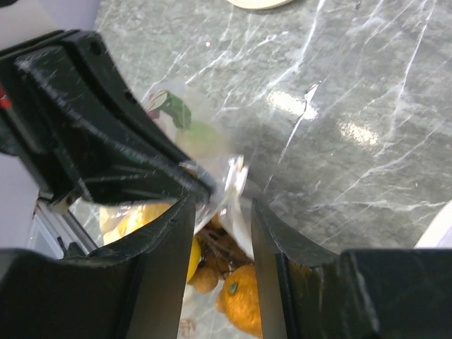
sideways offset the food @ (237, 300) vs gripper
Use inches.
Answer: right: 0.4 in
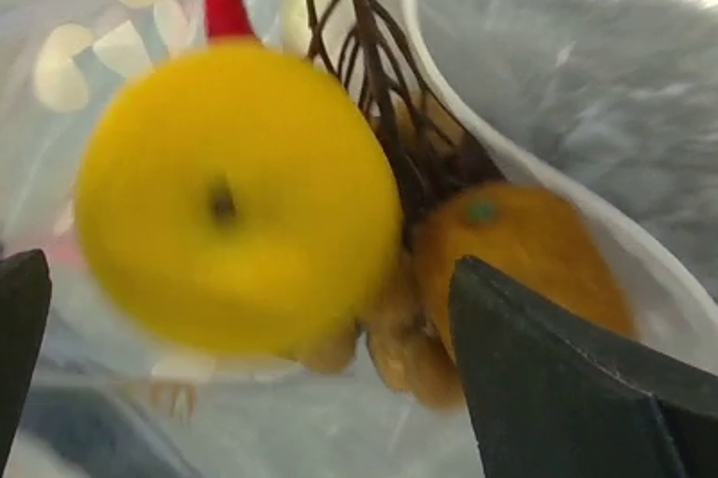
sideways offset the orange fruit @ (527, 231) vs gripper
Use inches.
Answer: right: 2.6 in
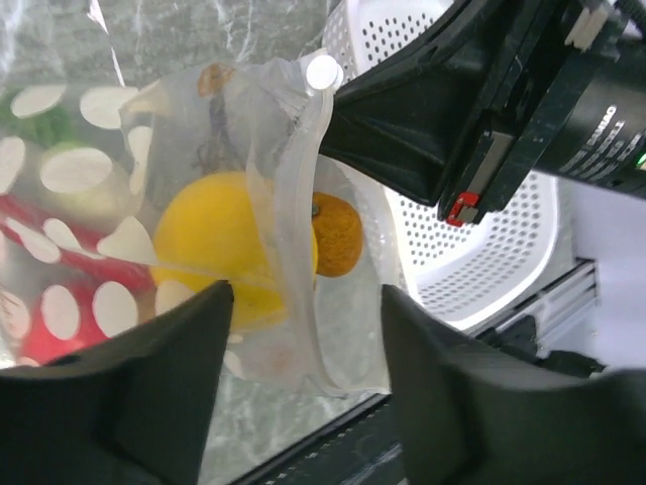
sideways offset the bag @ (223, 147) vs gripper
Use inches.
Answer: left: 1.8 in
